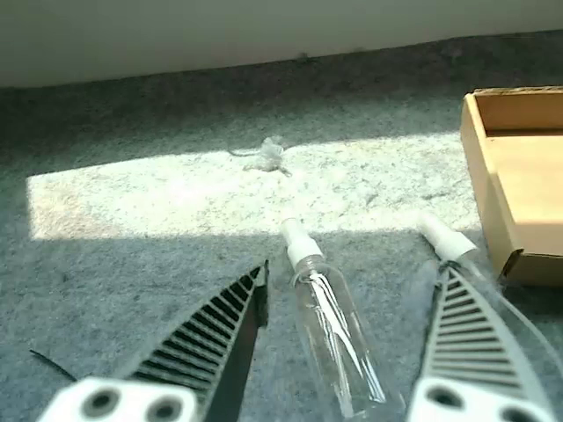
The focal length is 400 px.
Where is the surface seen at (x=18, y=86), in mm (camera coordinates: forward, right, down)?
(508, -337, -158)

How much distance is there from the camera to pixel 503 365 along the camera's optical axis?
3.17 inches

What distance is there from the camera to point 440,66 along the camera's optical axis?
0.407 m

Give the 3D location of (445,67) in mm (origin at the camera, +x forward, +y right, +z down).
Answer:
(405, 167, -145)

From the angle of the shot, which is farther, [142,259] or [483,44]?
[483,44]

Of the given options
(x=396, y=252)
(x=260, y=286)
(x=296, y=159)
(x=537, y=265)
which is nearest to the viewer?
(x=260, y=286)

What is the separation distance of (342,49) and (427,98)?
0.127m

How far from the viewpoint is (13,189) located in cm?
39.2

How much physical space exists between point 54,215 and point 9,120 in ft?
0.619

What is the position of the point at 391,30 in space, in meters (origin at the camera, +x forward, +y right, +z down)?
(0.435, 0.120, -0.197)

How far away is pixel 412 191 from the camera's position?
315 millimetres

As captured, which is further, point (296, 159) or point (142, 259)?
point (296, 159)

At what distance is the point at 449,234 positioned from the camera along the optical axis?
0.267 metres

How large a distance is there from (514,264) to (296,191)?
0.167m

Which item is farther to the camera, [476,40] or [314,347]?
[476,40]

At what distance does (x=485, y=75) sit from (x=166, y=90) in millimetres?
335

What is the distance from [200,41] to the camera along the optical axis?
455 millimetres

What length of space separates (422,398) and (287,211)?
255mm

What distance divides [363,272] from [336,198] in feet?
0.233

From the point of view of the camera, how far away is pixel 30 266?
33.1cm

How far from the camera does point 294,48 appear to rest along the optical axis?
1.495 feet

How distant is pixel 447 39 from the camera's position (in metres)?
0.434

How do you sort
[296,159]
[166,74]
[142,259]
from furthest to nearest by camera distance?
[166,74], [296,159], [142,259]
